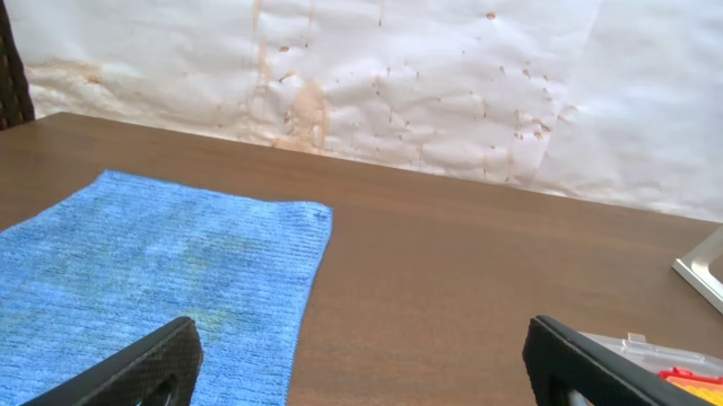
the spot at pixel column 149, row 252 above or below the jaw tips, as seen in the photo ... above
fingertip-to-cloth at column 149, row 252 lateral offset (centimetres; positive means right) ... -21.4
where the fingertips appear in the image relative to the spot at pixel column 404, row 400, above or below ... above
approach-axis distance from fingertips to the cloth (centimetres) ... 21.4
